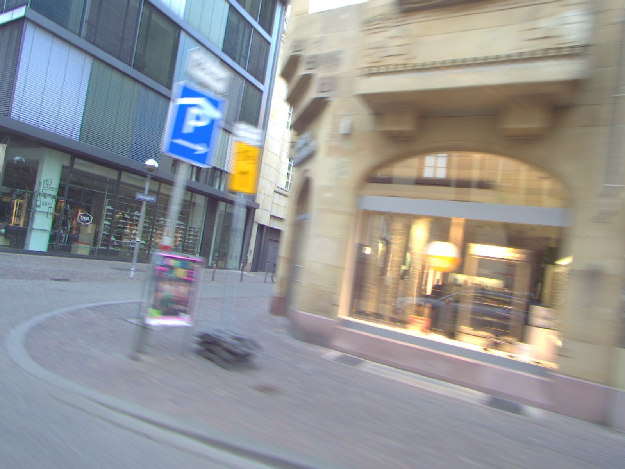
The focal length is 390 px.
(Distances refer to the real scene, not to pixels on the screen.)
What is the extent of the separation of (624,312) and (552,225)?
1.31m

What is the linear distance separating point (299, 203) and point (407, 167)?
8.36 ft

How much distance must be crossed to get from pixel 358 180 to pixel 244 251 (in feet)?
59.0

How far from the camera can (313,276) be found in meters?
6.77

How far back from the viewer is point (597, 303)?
4.89m

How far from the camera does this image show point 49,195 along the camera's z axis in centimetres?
1417

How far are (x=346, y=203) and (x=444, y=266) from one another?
1.89 meters

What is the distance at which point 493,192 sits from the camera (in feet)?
24.6

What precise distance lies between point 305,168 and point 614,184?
5205mm

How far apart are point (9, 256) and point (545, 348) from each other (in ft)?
49.6

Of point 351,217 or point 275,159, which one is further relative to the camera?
point 275,159

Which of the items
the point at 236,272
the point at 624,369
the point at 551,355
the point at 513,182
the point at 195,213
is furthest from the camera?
the point at 236,272

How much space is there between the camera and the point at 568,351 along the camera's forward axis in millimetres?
4959

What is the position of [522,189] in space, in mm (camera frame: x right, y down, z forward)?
(4262, -877, 7945)

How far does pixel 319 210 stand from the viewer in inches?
272

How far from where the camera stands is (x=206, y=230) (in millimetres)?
20909

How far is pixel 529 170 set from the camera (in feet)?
22.0

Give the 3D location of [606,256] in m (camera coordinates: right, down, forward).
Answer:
(3.70, 0.27, 4.93)

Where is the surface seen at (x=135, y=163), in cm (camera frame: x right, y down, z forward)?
(-733, -282, 1585)

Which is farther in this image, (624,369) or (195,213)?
(195,213)

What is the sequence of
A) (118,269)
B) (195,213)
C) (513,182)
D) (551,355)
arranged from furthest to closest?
(195,213) → (118,269) → (513,182) → (551,355)

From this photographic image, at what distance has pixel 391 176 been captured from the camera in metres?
8.52

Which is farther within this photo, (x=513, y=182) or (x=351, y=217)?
(x=513, y=182)
